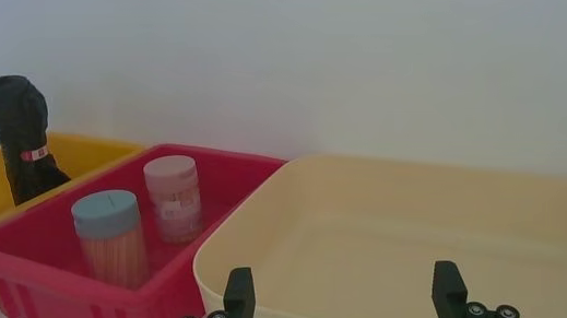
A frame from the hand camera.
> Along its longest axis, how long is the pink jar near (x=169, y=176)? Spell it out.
Nine centimetres
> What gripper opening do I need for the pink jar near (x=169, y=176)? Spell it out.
Four centimetres
